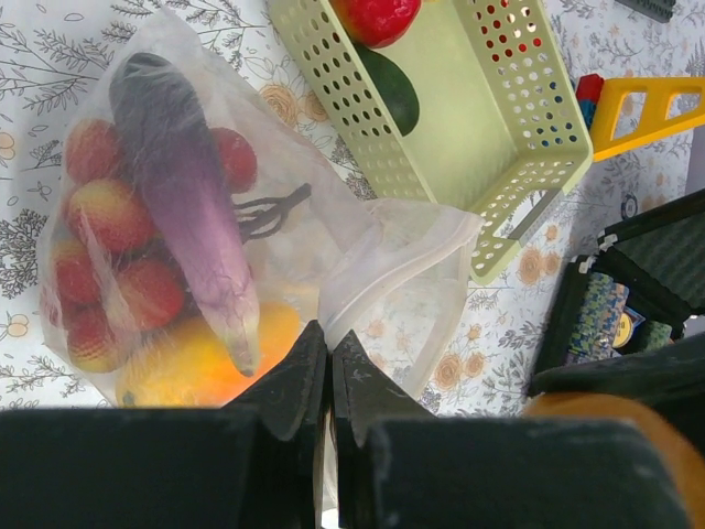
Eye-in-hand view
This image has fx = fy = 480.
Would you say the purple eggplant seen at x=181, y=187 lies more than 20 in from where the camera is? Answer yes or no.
No.
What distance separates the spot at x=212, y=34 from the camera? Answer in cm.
About 35.3 cm.
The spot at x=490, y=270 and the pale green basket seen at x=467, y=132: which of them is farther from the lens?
The pale green basket seen at x=467, y=132.
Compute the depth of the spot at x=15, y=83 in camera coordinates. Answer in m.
About 0.289 m.
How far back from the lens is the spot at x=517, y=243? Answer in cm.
About 43.4 cm.
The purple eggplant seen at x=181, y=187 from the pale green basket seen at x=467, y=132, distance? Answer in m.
About 0.364 m.
